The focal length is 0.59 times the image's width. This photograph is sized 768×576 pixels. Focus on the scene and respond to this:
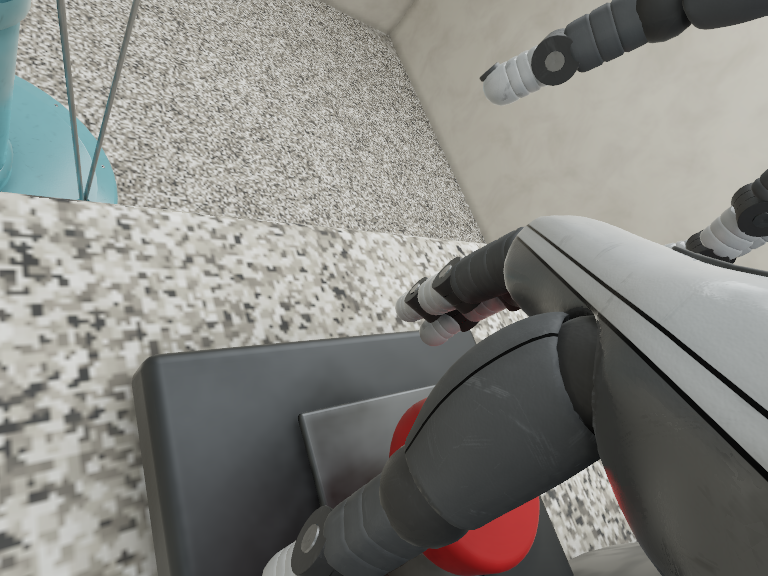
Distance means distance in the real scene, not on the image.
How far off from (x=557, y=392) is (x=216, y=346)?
0.175 m

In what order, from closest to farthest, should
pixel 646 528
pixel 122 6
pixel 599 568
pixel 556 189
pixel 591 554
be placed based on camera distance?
pixel 646 528, pixel 599 568, pixel 591 554, pixel 122 6, pixel 556 189

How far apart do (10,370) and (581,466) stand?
0.187 m

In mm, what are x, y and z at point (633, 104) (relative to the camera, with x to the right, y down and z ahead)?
(838, -616, 1555)

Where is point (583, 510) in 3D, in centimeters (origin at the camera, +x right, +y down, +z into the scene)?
(13.9, 15.5, 32.3)

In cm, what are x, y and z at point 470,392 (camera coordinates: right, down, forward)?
(1.6, 2.0, 8.7)

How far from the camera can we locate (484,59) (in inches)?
78.52

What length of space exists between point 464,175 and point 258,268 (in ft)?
6.349

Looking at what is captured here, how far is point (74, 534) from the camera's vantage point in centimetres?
15.4

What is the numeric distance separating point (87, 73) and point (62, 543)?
1341 millimetres

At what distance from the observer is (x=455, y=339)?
11.31 inches

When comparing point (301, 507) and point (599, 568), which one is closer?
point (301, 507)

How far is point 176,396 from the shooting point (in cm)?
17.1

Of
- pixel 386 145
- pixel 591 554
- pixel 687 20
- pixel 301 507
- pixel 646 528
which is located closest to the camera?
pixel 646 528

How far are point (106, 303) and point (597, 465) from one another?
0.353 metres

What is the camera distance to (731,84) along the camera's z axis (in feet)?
4.453

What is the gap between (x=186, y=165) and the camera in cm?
120.7

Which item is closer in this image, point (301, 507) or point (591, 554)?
point (301, 507)

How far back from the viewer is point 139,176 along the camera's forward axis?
1.105 meters

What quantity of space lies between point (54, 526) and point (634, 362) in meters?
0.181

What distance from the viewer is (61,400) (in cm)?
17.0

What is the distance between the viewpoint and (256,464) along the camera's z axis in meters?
0.176
